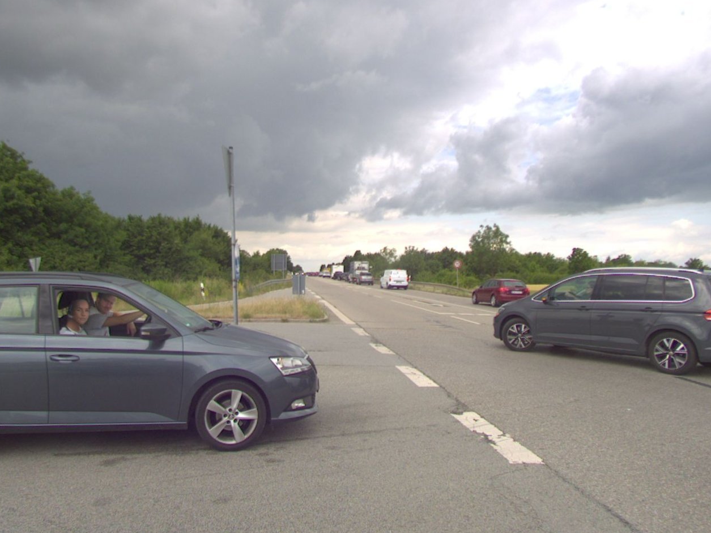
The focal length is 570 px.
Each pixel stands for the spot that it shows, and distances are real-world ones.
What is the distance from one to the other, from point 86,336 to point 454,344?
8.94 metres

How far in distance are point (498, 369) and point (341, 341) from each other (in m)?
4.08

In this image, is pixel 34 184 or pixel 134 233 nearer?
pixel 34 184

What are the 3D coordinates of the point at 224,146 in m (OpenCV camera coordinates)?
(-1.97, -1.75, 8.35)

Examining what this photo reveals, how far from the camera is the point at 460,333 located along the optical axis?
1460 cm

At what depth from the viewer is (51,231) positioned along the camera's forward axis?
35.1 m

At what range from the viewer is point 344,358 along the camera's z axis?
996 centimetres

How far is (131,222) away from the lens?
43589 mm

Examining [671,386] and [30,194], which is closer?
[671,386]

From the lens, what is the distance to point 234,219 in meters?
8.68

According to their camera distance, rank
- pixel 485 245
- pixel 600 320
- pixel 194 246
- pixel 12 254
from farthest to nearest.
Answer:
pixel 485 245, pixel 194 246, pixel 12 254, pixel 600 320

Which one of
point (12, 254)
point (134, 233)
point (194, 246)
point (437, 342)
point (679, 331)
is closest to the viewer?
point (679, 331)

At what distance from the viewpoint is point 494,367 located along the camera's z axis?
932 centimetres

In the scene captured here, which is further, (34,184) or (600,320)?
(34,184)

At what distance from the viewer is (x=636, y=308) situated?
9752 mm

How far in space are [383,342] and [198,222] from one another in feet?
162

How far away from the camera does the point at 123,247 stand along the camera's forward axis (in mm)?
42064

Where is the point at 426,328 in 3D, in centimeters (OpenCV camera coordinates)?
(193, 167, 1589)

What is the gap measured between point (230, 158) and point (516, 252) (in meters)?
51.1

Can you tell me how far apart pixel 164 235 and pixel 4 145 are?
12.5m

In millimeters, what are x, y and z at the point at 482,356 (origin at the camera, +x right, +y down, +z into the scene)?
(2329, 1618, 10702)

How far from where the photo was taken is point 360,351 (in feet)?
35.4

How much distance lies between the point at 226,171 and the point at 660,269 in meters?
7.12
